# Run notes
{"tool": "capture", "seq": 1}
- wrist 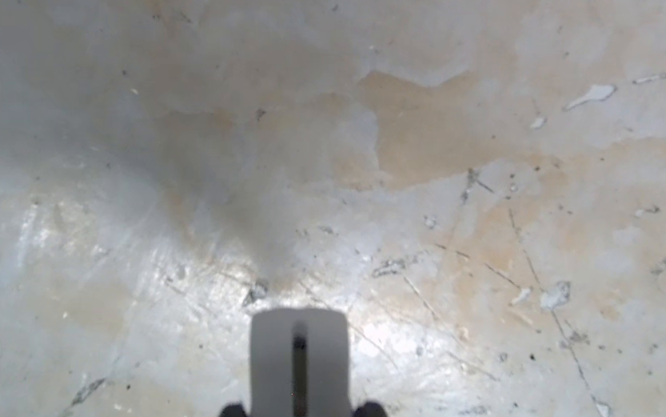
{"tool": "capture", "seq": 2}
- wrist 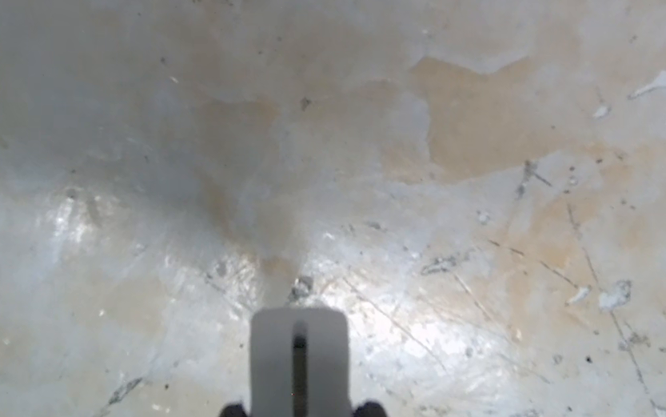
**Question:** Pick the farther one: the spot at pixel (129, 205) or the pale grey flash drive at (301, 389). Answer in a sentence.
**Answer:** The spot at pixel (129, 205) lies farther out.

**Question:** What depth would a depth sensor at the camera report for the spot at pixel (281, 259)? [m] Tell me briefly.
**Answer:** Estimated at 0.140 metres.

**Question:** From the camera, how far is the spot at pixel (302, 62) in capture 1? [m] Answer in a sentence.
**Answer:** I'd estimate 0.131 metres.

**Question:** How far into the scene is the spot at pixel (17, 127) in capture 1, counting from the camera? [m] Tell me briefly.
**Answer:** About 0.128 metres from the camera.

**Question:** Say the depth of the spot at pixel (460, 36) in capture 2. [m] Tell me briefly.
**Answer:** About 0.125 metres from the camera.

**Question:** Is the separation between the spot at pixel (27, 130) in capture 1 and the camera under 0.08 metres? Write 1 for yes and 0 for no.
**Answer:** 0

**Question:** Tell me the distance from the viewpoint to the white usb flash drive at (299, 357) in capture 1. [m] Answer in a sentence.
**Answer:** The depth is 0.089 metres.

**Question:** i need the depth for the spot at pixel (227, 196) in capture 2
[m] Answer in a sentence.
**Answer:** The camera is 0.132 metres from the spot at pixel (227, 196) in capture 2.

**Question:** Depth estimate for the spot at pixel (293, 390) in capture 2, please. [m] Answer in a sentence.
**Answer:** The camera is 0.089 metres from the spot at pixel (293, 390) in capture 2.

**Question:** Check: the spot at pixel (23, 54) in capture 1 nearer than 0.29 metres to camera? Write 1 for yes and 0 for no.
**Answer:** 1

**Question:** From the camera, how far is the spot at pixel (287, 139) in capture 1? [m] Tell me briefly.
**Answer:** Close to 0.137 metres.

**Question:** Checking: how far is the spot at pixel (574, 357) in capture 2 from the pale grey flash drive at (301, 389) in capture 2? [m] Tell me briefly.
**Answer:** approx 0.102 metres

